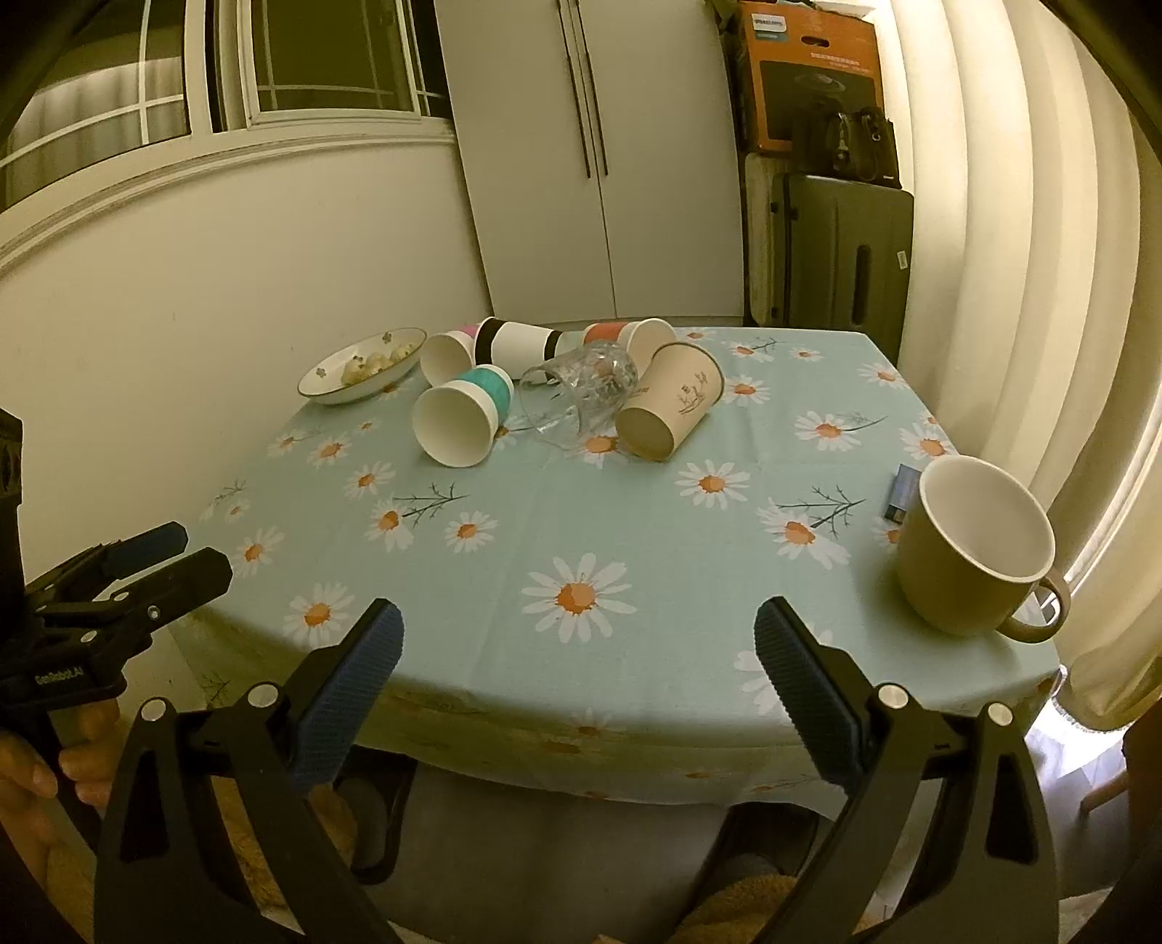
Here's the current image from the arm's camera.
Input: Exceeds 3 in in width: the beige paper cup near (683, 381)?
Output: no
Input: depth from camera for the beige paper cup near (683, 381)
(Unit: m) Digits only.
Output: 0.328
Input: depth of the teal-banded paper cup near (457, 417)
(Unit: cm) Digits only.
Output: 35.5
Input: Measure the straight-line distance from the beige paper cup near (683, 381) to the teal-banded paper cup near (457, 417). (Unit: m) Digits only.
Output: 0.182
